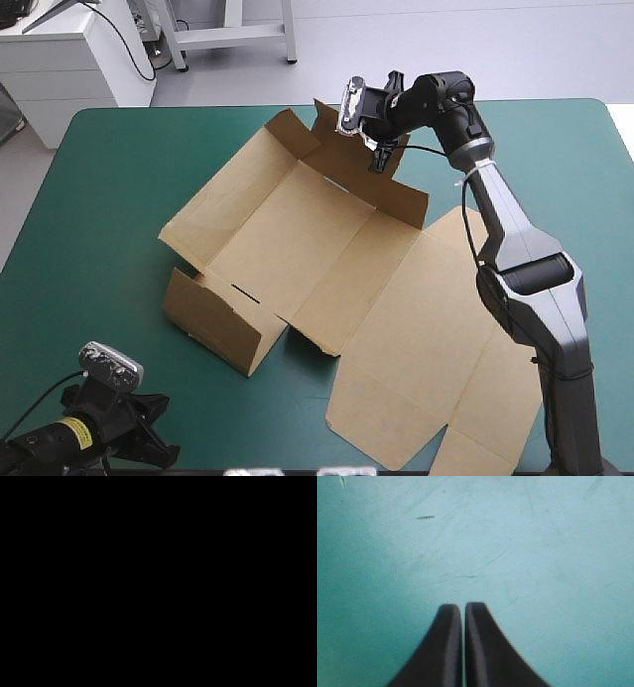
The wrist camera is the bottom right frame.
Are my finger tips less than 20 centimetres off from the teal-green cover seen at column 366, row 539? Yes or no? Yes.
